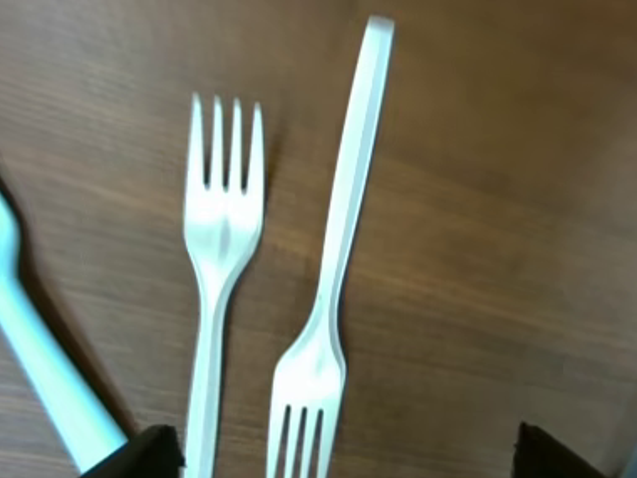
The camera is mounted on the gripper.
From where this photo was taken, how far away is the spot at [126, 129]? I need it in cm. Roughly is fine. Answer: 18cm
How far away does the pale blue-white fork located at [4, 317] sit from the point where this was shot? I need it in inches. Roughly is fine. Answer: 7in
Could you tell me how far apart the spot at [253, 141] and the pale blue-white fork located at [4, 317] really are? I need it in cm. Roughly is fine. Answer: 10cm
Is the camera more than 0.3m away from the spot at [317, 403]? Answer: no
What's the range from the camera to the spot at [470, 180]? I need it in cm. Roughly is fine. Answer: 19cm
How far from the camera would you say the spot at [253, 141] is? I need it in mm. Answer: 185mm
